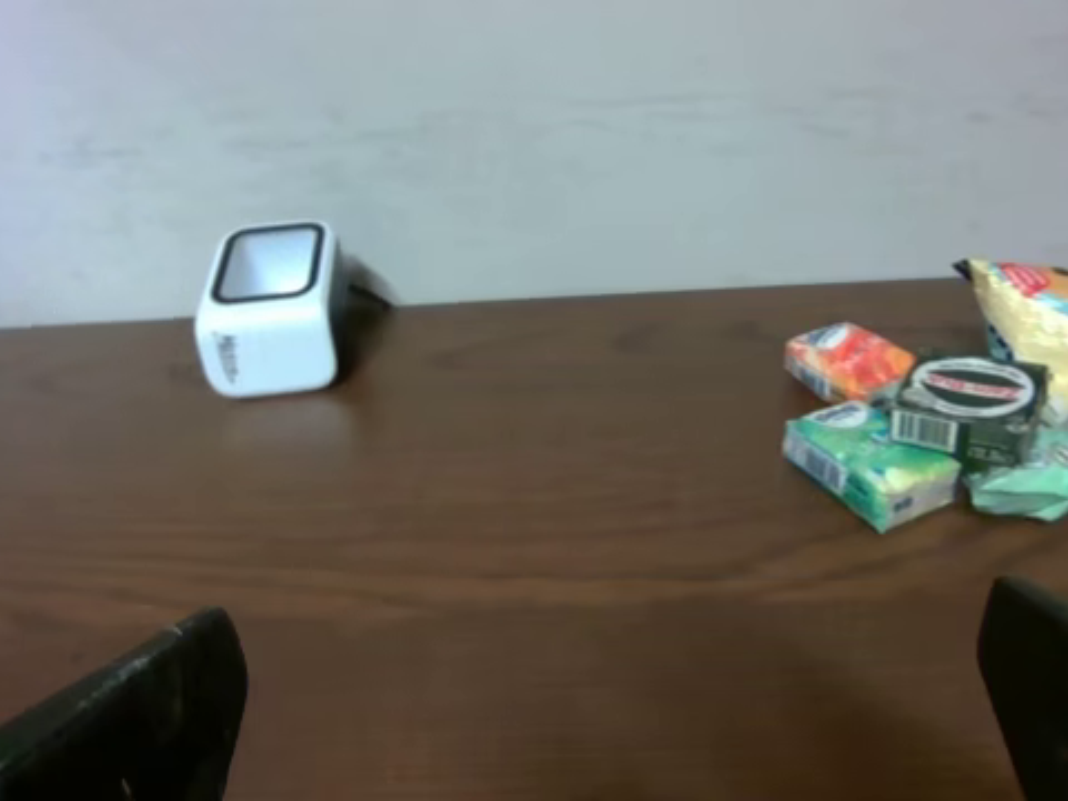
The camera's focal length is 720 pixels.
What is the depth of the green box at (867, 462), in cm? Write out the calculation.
True size ≈ 8.1 cm
Opposite edges: (798, 417), (935, 508)
Size in pixels = √((935 - 798)² + (508 - 417)²) = 164 px
Depth = focal length · true size / size in pixels = 720 · 8.1 / 164 = 35.6 cm
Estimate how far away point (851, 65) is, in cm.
51.3
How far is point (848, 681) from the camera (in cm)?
28.1
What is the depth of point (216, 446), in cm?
45.1
